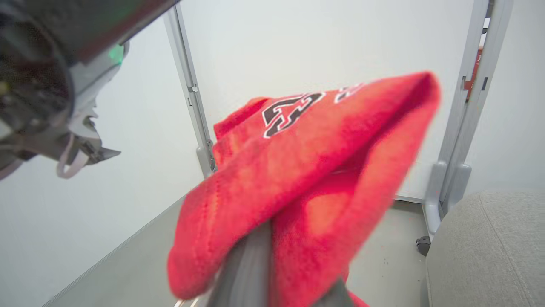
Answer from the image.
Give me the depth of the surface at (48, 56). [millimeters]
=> 61 mm
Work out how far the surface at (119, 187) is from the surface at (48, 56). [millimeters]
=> 738 mm
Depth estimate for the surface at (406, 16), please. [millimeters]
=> 549 mm
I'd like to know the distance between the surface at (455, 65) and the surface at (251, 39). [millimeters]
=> 632 mm
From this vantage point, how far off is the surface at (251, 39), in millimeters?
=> 749 mm
